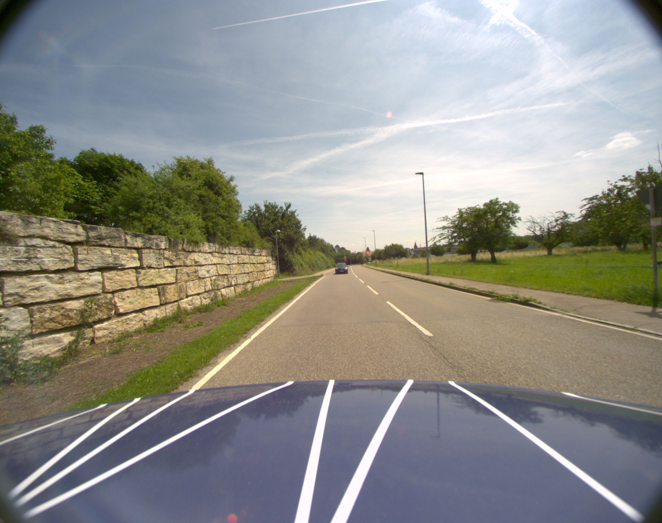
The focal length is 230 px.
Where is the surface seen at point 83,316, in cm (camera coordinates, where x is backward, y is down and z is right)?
(-457, 102, -489)

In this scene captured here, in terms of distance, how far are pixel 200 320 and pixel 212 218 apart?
15.1 ft

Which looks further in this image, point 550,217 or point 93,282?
point 550,217

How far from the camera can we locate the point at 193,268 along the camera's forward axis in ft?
27.9

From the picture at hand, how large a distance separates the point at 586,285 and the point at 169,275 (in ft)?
48.8

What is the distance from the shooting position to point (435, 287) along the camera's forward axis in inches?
523

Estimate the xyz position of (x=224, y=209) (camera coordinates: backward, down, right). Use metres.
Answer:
(-11.43, -2.70, -5.31)

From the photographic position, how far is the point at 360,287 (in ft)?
49.7

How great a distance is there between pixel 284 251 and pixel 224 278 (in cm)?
1571

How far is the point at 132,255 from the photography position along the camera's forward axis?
5998 millimetres

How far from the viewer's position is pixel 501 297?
8430mm

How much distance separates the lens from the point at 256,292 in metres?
13.2

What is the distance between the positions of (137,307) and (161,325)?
32.4 inches

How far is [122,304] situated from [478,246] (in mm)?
30918

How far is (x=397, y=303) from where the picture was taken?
353 inches

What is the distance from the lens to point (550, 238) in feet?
116

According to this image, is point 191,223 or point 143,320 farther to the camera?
point 191,223

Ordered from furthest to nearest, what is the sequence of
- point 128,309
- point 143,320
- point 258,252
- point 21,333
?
point 258,252
point 143,320
point 128,309
point 21,333

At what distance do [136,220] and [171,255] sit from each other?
4.45 feet

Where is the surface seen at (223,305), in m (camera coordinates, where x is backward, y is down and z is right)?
(-9.41, 1.65, -4.42)

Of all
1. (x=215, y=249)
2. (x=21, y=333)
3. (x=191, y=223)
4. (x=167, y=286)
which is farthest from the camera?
(x=215, y=249)

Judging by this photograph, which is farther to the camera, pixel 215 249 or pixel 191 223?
pixel 215 249

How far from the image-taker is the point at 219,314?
328 inches
